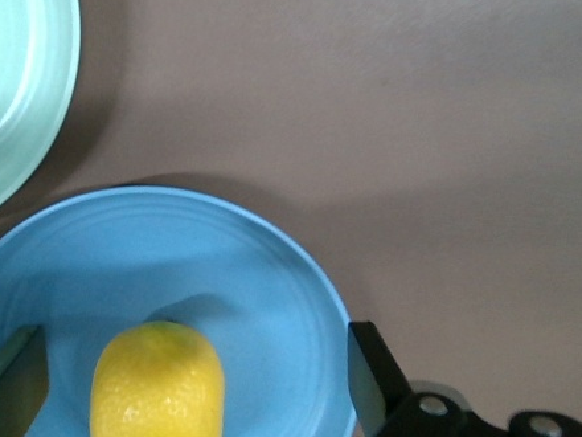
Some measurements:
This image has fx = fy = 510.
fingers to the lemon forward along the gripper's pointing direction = 3.4 cm.
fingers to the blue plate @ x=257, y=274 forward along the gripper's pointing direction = 7.2 cm.
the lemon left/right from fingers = Left by 1.8 cm.
